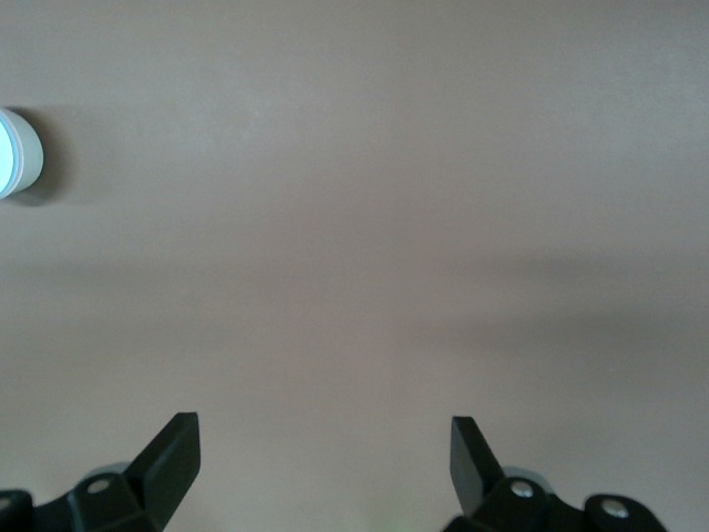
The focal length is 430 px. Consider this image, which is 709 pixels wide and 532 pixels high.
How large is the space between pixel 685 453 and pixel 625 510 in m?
0.623

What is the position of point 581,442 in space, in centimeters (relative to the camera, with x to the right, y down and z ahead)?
(29.8, 23.3, 56.6)

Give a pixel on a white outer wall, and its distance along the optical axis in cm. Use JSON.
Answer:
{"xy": [34, 160], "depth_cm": 51.8}

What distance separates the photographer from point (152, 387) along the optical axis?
0.598 metres

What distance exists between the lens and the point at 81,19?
495mm

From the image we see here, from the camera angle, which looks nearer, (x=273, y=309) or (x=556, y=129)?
(x=556, y=129)

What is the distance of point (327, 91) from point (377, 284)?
236mm

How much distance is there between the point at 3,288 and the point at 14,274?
29mm

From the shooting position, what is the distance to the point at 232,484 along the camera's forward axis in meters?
0.626

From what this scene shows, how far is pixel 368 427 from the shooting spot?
586 mm

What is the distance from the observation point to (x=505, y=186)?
498 mm

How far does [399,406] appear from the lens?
1.886ft

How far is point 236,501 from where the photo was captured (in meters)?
0.632

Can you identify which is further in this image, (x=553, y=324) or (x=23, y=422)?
(x=23, y=422)

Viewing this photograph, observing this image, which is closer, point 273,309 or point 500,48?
point 500,48

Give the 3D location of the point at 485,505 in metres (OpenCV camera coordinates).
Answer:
(0.030, 0.056, 0.100)

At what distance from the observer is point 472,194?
50.3cm

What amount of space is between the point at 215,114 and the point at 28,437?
0.556 meters
